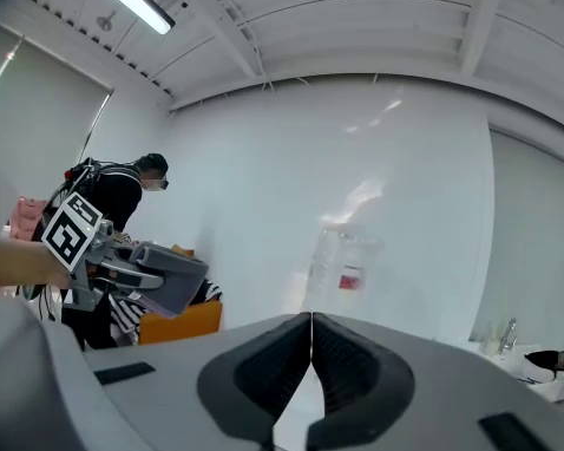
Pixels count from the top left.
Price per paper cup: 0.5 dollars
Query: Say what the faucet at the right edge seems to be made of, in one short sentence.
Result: The faucet seems to be made of shiny metal.
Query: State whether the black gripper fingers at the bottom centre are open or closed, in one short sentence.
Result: The gripper fingers look closed, with their tips together.
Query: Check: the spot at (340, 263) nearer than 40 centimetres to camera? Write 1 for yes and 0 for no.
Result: 0
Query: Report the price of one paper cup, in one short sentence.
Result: One paper cup costs 0.5 dollars.
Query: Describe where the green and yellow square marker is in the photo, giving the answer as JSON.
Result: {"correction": "the square marker is black and white, not green and yellow", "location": "on the handheld device at the left"}
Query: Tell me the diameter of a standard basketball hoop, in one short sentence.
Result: A standard basketball hoop is about 18 inches (46 cm) across.
